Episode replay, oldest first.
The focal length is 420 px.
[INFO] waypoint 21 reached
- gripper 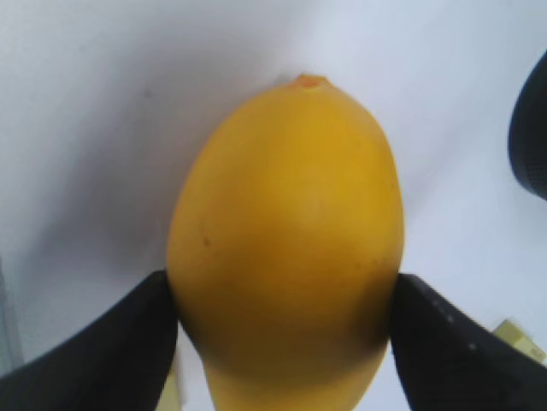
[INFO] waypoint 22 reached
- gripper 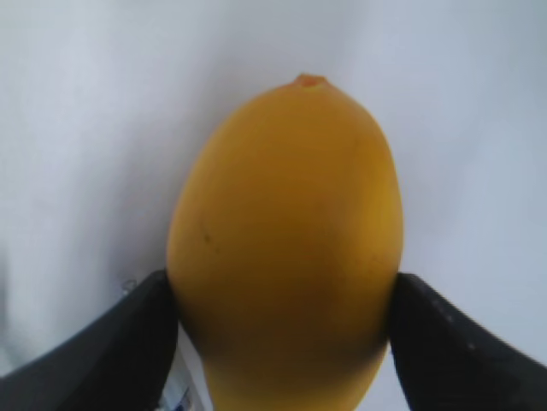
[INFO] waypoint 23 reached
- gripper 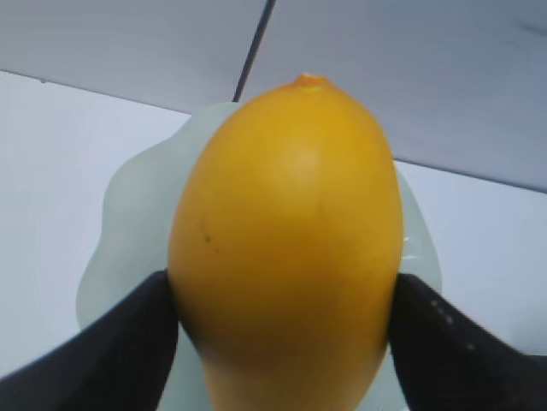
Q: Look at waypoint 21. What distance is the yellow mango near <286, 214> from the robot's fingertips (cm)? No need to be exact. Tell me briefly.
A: roughly 4 cm
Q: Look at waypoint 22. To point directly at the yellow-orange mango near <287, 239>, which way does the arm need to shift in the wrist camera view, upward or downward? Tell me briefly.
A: Should be up.
